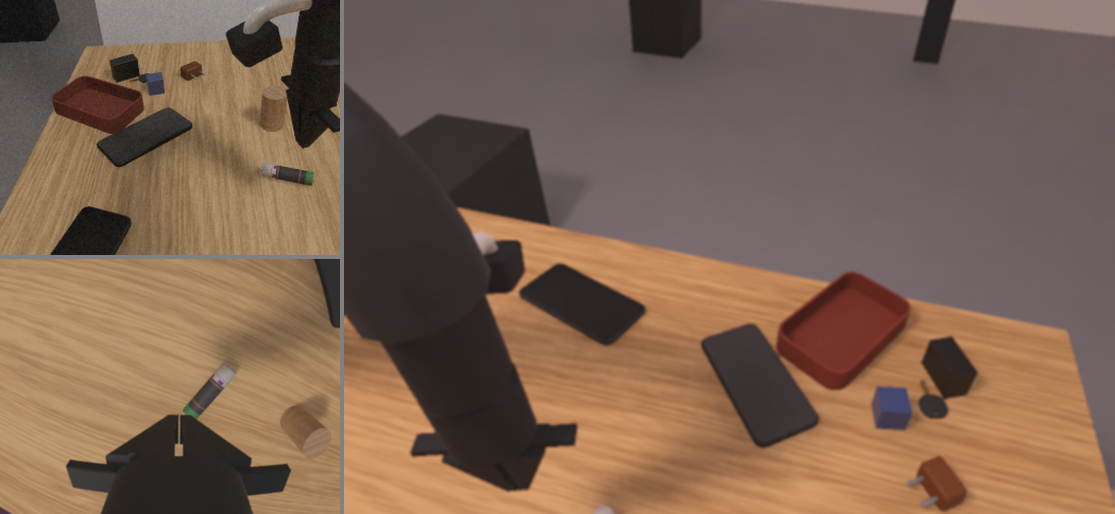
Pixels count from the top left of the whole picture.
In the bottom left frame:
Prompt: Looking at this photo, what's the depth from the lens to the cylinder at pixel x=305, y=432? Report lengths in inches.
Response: Close to 7.3 in.

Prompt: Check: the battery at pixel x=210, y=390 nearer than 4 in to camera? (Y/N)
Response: N

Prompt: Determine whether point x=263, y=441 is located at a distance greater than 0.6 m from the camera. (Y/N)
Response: N

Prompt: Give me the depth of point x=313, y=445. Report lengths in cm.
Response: Somewhere near 18.2 cm.

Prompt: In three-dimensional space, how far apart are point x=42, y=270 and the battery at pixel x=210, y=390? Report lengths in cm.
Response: Approximately 23.0 cm.

